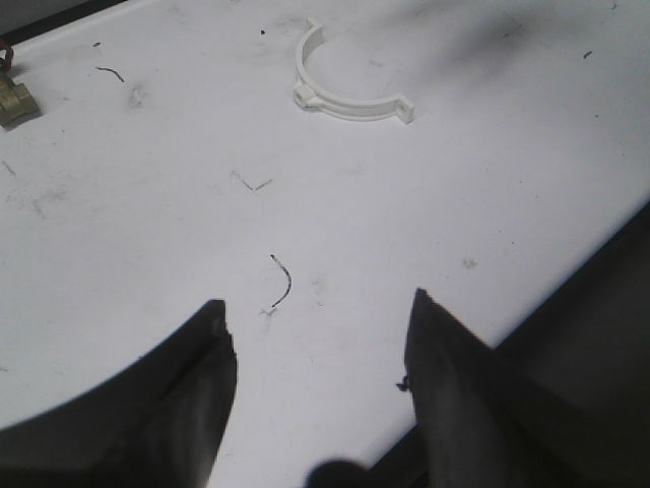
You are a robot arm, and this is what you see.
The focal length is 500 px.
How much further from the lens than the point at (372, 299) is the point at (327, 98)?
About 8.4 centimeters.
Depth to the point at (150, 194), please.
Maybe 40.1 centimeters.
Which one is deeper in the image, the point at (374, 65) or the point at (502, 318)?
The point at (374, 65), I'd say.
